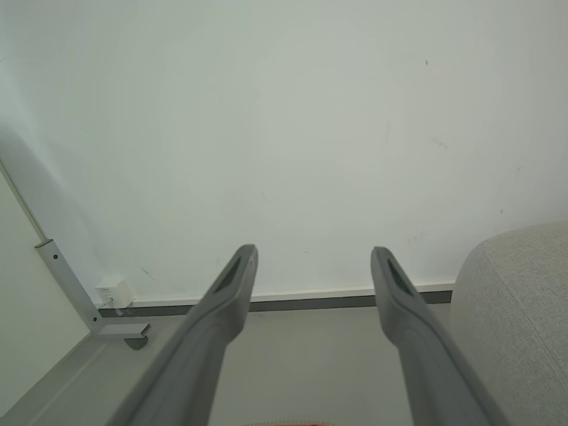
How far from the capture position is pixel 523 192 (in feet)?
1.900

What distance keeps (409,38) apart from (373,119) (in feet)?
0.509

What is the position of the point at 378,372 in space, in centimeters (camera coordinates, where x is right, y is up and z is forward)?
(21.1, -35.9, 60.3)

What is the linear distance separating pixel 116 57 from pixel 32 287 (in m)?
0.608

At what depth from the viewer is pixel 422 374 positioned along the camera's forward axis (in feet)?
0.198

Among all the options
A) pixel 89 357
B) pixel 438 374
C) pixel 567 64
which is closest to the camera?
pixel 438 374

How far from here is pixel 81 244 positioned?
989 mm

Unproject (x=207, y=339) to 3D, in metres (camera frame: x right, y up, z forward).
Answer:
(-0.019, -0.032, 0.073)

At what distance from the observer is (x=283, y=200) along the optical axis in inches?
29.18

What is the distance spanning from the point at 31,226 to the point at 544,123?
122.6cm

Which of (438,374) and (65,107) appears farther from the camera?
(65,107)

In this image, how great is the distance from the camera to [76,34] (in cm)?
71.3

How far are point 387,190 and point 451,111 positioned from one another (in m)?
0.207

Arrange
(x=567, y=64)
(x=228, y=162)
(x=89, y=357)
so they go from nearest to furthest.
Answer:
(x=567, y=64)
(x=228, y=162)
(x=89, y=357)

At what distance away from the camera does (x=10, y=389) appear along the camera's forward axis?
683 mm

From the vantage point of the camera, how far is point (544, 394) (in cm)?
21.7

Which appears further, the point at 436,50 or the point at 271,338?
the point at 271,338

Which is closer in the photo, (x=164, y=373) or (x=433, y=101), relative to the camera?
(x=164, y=373)

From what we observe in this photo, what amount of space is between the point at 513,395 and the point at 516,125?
0.520 metres

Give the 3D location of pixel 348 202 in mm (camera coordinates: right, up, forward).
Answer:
(155, 25, 696)

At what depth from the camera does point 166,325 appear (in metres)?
0.962

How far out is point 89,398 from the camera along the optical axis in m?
0.761

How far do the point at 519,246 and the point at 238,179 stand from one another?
601 millimetres
